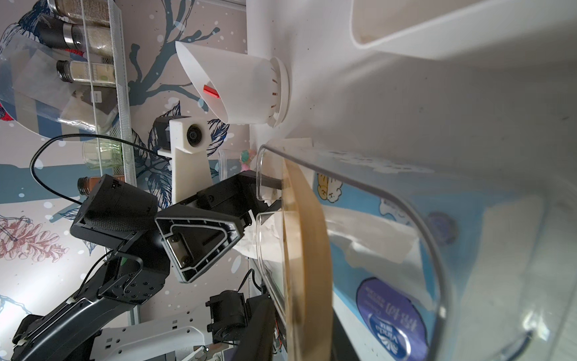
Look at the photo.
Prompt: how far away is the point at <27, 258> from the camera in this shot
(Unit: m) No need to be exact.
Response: The depth is 0.61 m.

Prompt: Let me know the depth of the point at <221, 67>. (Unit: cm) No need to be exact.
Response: It's roughly 35 cm from the lens.

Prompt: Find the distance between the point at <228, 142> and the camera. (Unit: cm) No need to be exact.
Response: Estimated at 76 cm.

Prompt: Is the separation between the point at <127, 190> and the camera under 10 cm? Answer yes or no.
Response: No.

